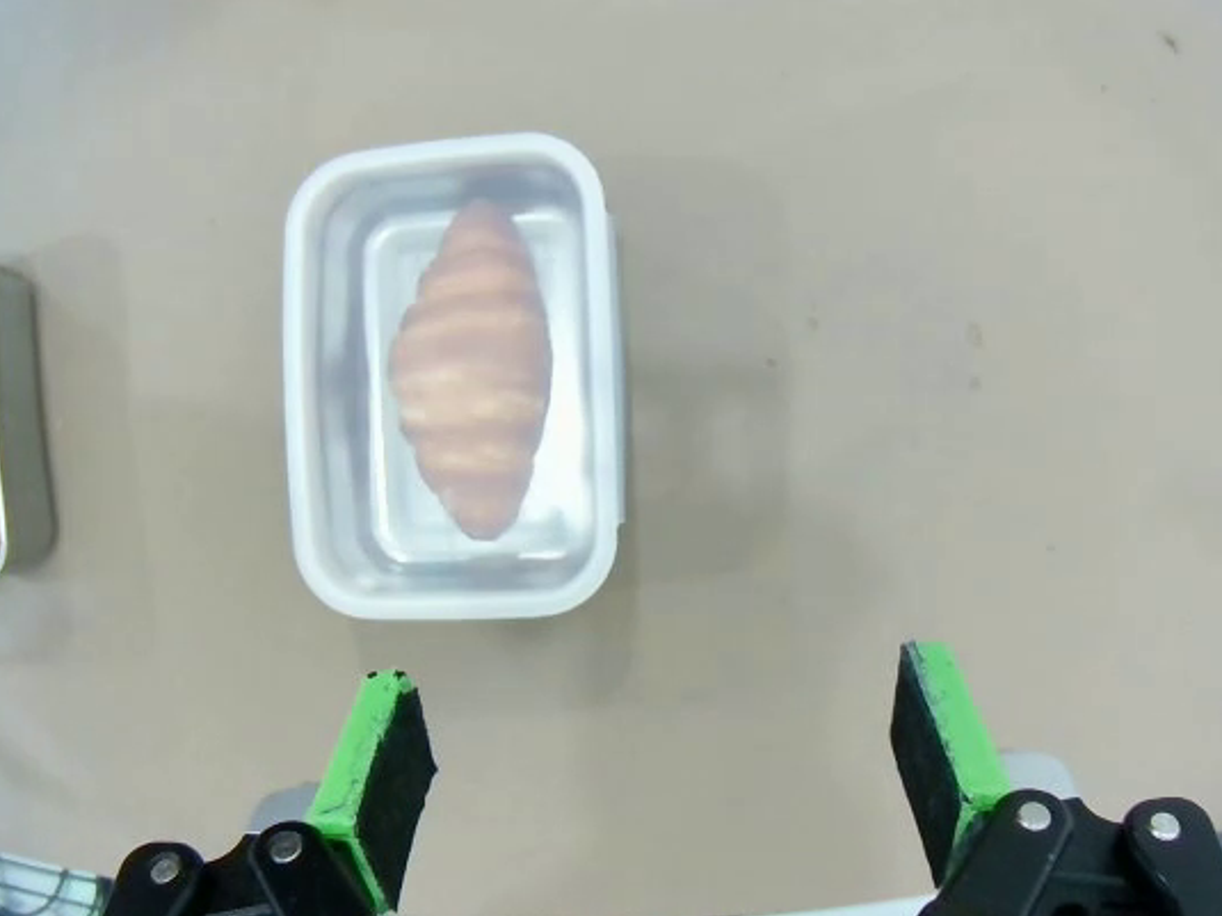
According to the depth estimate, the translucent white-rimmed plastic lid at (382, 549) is 37.1 cm from the camera.
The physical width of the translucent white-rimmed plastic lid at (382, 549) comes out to 15.2 cm.
